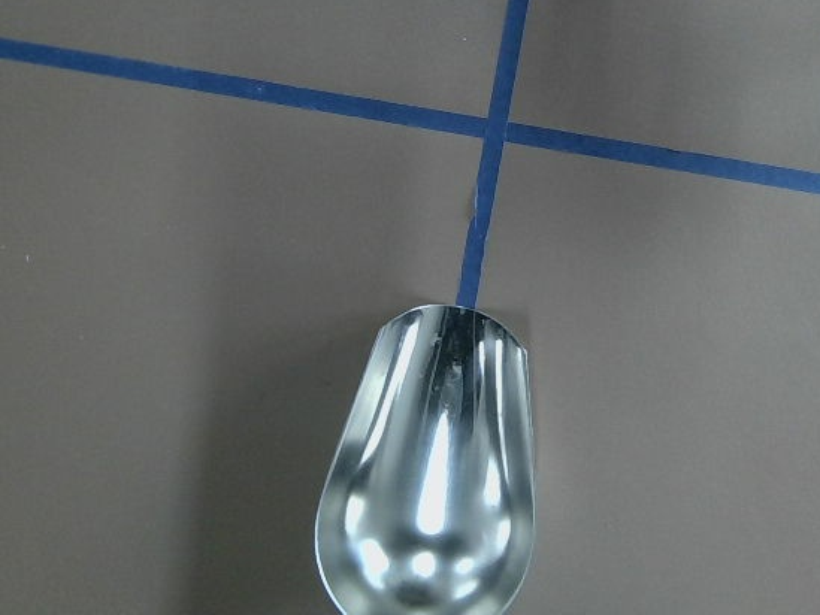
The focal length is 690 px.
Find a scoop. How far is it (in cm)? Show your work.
Position in the image: (426, 506)
Edge pixels: (333, 459), (532, 459)
Size in the image = 532 - 333 = 199 px
Real size ≈ 9.4 cm
Distance from the camera = focal length × real size / size in the image = 690 × 9.4 / 199 = 32.6 cm
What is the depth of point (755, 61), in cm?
34.0
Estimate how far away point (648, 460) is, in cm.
34.3
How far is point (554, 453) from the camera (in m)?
0.345
